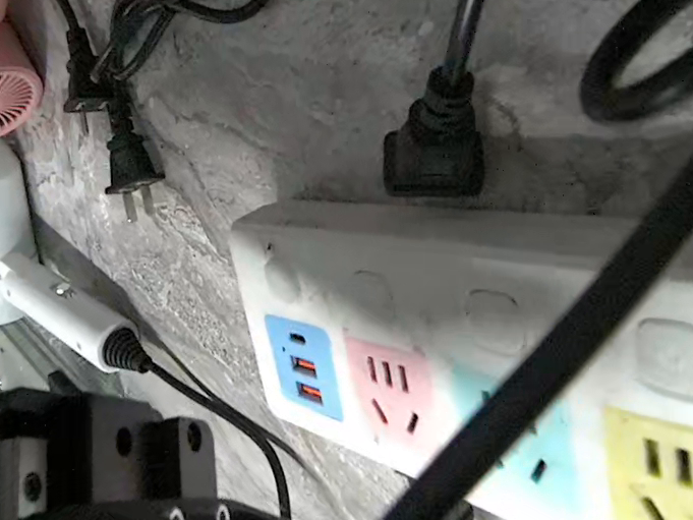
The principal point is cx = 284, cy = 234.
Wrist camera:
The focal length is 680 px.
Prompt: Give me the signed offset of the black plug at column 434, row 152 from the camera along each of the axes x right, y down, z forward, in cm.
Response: 4.8, -1.9, 19.4

